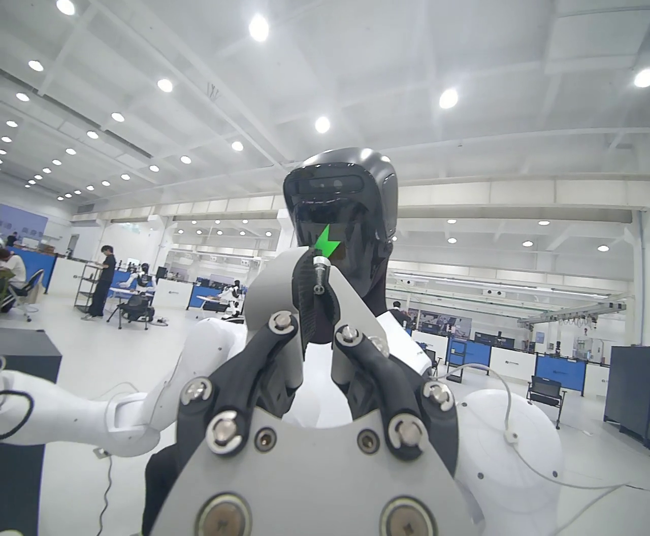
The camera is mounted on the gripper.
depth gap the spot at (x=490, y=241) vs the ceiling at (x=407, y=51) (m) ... 3.23
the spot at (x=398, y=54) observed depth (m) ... 3.18
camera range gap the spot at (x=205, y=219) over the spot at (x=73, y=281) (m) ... 2.81
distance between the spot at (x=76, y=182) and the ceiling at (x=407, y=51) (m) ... 9.38
